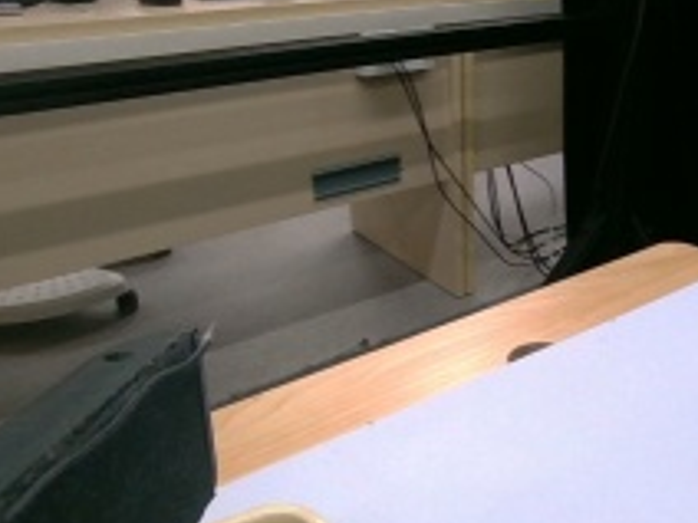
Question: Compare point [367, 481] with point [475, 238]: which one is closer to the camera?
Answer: point [367, 481]

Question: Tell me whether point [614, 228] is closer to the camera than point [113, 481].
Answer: no

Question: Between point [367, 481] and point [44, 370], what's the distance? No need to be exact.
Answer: roughly 1.5 metres

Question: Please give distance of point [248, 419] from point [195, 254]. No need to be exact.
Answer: roughly 1.8 metres

